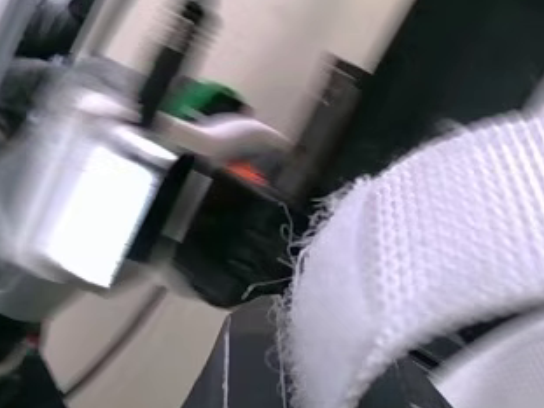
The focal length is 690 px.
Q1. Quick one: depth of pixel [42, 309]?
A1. Roughly 28.2cm

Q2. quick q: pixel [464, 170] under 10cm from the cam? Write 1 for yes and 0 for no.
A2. 1

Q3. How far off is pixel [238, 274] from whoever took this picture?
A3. Roughly 19.1cm

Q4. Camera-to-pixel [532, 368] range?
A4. Roughly 20.3cm

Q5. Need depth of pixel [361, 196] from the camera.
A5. Roughly 6.8cm

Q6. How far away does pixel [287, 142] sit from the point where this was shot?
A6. Roughly 21.1cm

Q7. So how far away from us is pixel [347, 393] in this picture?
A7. Roughly 6.3cm

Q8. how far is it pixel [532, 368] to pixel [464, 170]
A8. Roughly 16.0cm

